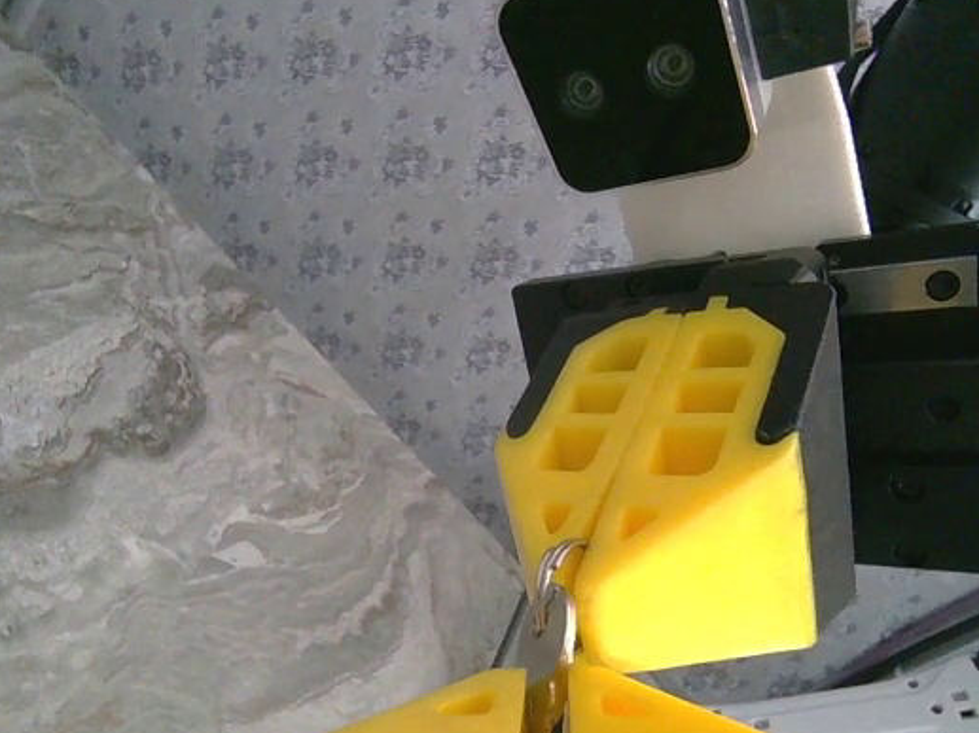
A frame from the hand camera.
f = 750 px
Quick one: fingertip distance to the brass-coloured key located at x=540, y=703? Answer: 5 mm
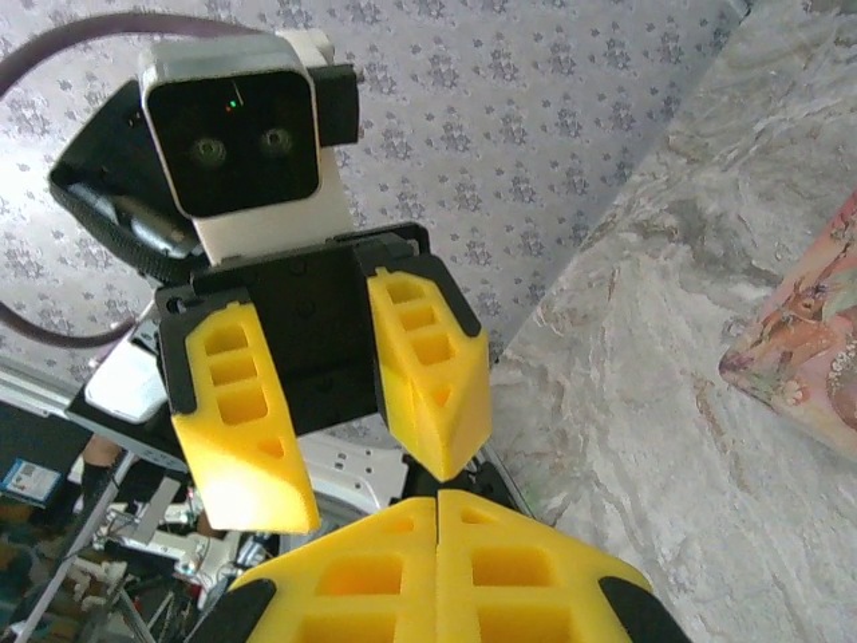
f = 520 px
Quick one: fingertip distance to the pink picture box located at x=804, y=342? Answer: 327 mm
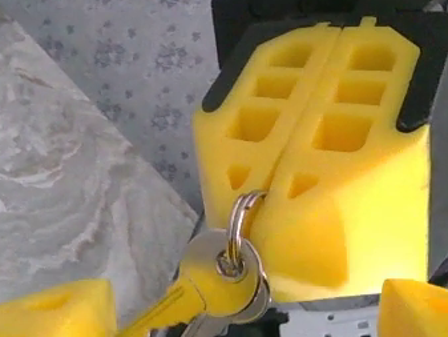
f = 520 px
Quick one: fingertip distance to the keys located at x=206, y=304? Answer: 7 mm
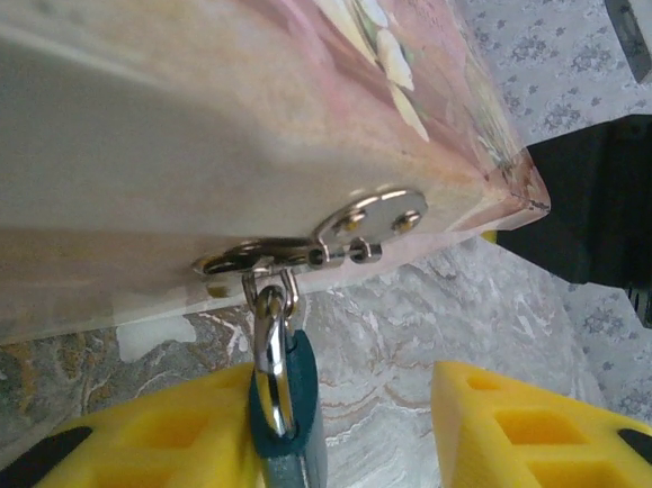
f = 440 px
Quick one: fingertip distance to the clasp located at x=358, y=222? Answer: 47 mm
